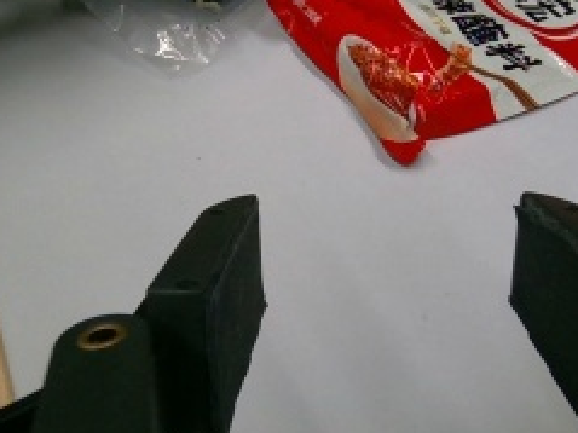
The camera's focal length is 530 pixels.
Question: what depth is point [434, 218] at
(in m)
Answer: ~0.221 metres.

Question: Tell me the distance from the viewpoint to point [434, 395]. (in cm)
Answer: ~17.9 centimetres.

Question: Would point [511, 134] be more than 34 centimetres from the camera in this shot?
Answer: Nope.

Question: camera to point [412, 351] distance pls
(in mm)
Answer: ~189 millimetres.

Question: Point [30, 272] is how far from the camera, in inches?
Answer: ~9.3 inches.

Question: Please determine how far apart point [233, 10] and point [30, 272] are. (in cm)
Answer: ~18.5 centimetres.

